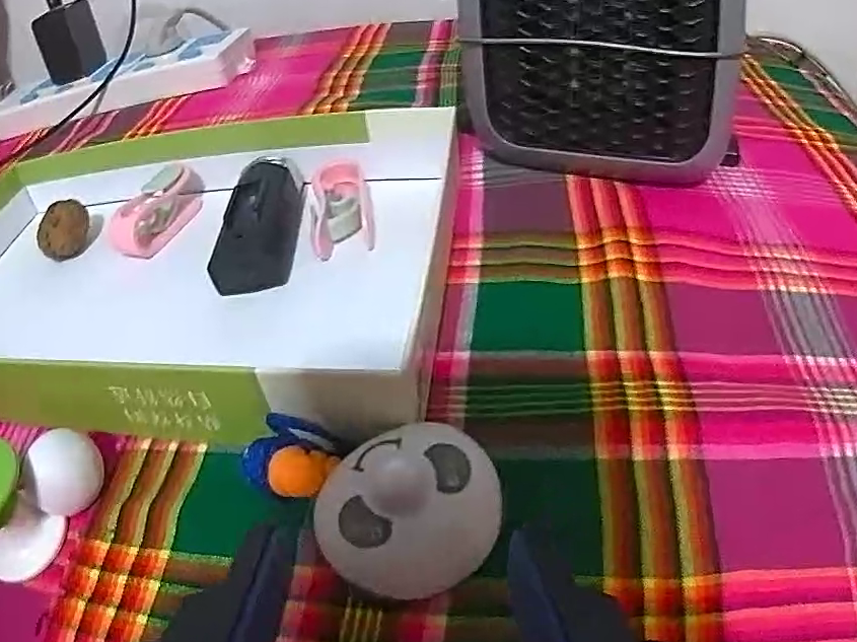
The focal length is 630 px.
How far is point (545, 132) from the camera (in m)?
0.24
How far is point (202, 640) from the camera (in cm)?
8.0
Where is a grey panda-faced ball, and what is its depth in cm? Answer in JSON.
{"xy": [410, 514], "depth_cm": 13.7}
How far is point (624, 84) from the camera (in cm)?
21.0
